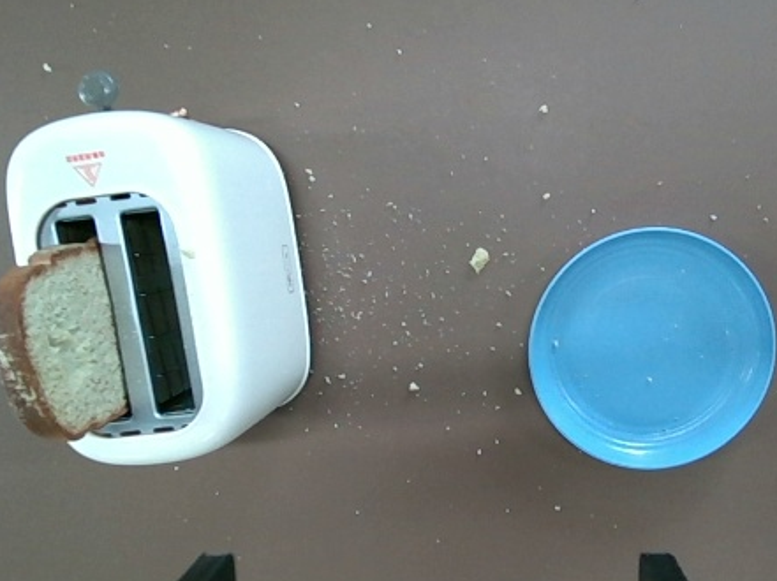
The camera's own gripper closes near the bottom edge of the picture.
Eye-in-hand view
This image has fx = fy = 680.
**What's the along-axis gap between the gripper tips and the blue plate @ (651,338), in inches?**
About 15.7 inches

**by how far is the slice @ (51,337) above or below the gripper axis in the wrist cam image
Measure in inches.**
Up by 1.2 inches

**How far does the arm still need to advance before the fingertips are even with the slice @ (51,337), in inches?**
About 8.1 inches

**Tell me which way, left or right, the TCP should go for the slice @ (51,337).**
Left

**Do we move right or left to line up with the blue plate?**
Right

